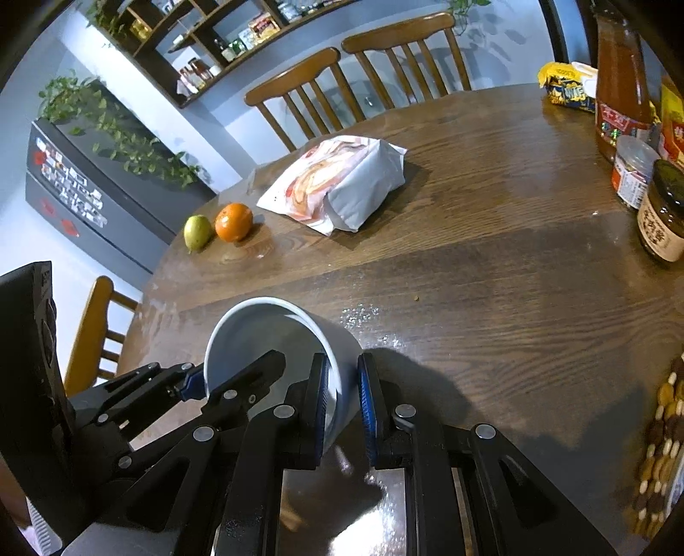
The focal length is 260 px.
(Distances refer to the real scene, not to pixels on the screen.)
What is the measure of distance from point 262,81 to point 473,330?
1.357 m

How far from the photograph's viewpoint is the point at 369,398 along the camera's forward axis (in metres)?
0.087

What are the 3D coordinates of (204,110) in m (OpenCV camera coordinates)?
(-0.715, -0.968, 1.018)

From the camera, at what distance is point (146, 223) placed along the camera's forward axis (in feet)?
3.311

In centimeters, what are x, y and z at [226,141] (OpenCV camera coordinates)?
(-61.7, -82.6, 117.8)

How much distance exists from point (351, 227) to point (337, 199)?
3.4 cm

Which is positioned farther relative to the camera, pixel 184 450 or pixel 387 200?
pixel 387 200

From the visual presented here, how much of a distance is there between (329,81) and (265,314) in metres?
1.187

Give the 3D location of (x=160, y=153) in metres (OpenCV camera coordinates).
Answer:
(-0.953, -0.742, 1.018)

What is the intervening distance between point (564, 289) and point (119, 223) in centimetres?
156.9

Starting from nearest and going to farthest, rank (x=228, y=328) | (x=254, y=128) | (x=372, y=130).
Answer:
(x=228, y=328) → (x=372, y=130) → (x=254, y=128)

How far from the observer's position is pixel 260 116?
1.105 m

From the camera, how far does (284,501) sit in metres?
0.162

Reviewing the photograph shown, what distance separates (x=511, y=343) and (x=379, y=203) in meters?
0.182

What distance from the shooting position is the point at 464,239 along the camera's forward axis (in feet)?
0.666

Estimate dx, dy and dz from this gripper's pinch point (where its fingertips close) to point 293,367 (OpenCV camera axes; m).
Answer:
(-0.031, 0.012, 0.035)

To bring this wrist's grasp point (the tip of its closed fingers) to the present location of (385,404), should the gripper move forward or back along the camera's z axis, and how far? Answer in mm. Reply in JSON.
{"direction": "back", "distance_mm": 45}

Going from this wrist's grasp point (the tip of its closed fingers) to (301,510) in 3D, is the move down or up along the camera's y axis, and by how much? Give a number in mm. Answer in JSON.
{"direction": "down", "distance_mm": 134}

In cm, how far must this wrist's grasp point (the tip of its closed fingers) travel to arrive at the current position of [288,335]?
4.1

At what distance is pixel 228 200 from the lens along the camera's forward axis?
51.7cm

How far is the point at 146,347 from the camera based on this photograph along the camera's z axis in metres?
0.409

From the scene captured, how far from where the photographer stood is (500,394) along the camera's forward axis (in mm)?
136

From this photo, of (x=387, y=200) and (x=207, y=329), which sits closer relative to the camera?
(x=387, y=200)

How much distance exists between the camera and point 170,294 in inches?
17.58

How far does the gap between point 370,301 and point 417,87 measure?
41.01 inches

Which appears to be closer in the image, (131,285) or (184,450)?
(184,450)

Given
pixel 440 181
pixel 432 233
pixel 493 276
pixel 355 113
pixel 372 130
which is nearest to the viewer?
pixel 493 276
